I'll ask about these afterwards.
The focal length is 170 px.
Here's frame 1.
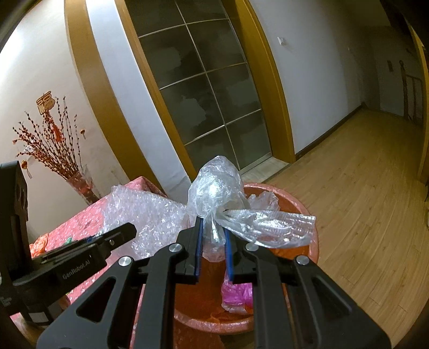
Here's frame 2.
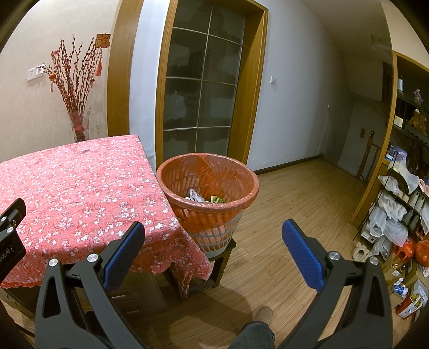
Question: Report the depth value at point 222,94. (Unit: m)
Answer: approx. 1.62 metres

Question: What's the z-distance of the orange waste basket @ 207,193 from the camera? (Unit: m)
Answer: approx. 0.61 metres

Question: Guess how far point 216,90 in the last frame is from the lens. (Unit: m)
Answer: approx. 1.57 metres

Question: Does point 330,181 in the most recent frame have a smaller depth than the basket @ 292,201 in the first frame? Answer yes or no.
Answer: no

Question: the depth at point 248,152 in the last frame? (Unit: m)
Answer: approx. 1.85 metres

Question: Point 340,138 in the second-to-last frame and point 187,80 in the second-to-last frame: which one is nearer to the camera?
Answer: point 187,80 in the second-to-last frame

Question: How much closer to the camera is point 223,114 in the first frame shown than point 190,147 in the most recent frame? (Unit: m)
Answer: 0.34 metres

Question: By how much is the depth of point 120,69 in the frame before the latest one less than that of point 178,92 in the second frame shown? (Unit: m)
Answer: 0.66 metres

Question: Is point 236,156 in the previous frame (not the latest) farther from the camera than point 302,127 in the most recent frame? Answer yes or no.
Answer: no

